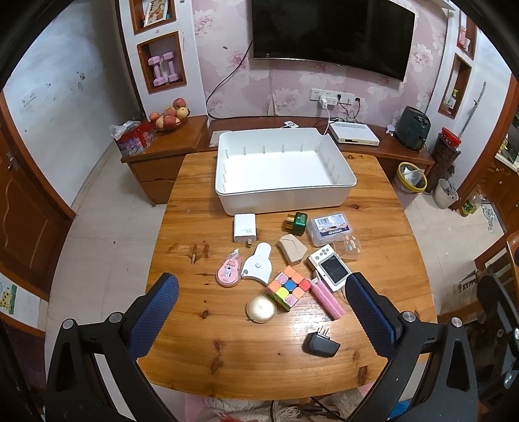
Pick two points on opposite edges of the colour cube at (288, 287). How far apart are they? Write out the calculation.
Real size ≈ 5.3 cm
Opposite edges: (276, 276), (300, 298)
Apparent size = √((300 - 276)² + (298 - 276)²) = 33 px
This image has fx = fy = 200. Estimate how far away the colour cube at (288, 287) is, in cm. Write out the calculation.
Distance from the camera = focal length · real size / apparent size = 200 · 5.3 / 33 = 32.1 cm
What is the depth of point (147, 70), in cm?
84.6
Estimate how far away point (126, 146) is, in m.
0.857
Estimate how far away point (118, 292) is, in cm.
94.7
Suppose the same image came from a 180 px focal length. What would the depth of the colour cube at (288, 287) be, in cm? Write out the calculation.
Distance from the camera = focal length · real size / apparent size = 180 · 5.3 / 33 = 28.9 cm
